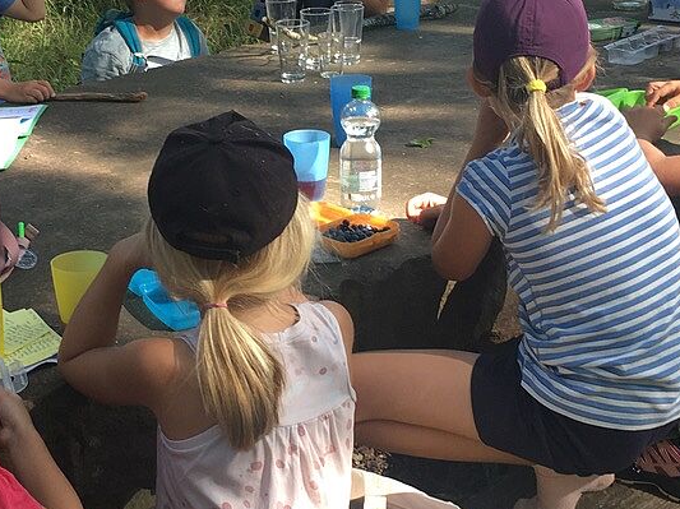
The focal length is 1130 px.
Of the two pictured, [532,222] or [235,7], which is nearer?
[532,222]

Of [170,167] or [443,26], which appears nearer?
[170,167]

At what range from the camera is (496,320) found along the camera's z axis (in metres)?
2.97

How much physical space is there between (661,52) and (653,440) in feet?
7.06

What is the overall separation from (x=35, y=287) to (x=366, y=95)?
1.05 metres

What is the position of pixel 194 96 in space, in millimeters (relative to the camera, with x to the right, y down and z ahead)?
(-457, -496, 3506)

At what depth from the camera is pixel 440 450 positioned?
2341 millimetres

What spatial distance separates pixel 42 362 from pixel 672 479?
4.12ft

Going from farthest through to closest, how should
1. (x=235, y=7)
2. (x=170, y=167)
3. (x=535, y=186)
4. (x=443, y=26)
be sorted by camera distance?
(x=235, y=7), (x=443, y=26), (x=535, y=186), (x=170, y=167)

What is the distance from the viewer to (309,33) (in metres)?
3.73

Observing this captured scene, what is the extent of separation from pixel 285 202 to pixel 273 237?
56 millimetres

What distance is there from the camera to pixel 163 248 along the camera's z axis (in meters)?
1.68

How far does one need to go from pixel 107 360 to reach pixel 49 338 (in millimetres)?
318

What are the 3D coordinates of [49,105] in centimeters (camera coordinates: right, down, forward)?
(-88, -45, 334)

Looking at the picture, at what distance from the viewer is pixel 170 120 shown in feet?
10.6

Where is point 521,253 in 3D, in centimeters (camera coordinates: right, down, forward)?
(33, 0, 216)

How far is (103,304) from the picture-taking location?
182 centimetres

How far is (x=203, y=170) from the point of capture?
5.31ft

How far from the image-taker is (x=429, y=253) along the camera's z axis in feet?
7.95

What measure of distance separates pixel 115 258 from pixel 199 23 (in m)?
6.10

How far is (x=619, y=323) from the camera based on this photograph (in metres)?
2.13

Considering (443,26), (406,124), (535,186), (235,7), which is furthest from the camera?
(235,7)
